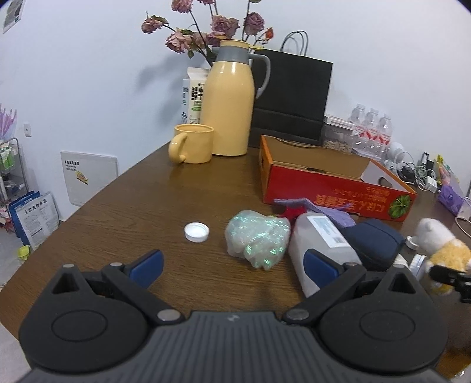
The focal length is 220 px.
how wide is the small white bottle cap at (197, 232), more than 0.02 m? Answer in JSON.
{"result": true}
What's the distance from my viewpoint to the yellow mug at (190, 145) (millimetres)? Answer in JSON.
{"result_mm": 475}
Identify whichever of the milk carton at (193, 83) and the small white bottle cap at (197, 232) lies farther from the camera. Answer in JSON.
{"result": "milk carton"}
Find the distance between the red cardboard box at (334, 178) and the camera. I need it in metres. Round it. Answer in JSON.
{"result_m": 0.33}
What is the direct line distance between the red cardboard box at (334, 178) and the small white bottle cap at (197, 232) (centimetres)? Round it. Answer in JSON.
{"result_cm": 23}
